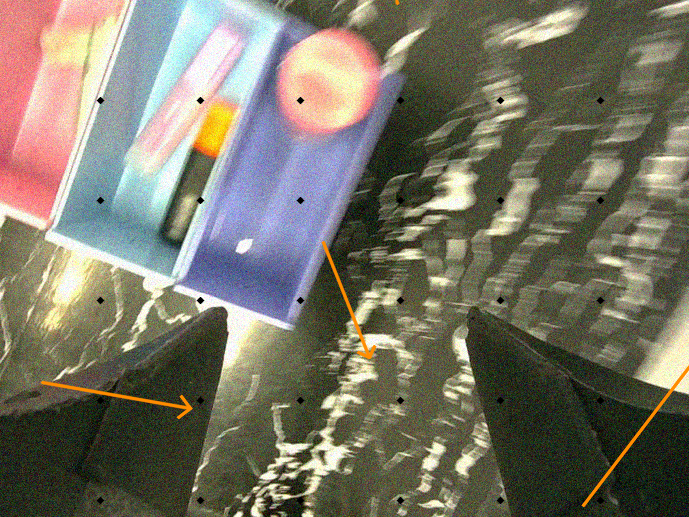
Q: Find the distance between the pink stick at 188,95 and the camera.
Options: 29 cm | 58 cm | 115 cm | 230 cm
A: 29 cm
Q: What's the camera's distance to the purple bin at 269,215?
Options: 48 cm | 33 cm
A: 33 cm
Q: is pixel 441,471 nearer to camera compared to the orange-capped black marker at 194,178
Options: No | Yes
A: No
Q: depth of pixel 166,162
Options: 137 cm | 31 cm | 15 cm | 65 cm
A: 31 cm
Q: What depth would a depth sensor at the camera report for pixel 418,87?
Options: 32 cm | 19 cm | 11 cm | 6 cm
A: 32 cm
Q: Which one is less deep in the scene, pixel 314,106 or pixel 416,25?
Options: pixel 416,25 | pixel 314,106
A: pixel 314,106
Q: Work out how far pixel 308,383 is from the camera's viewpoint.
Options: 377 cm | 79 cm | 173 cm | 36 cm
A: 36 cm
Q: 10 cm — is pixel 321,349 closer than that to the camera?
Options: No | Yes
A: No
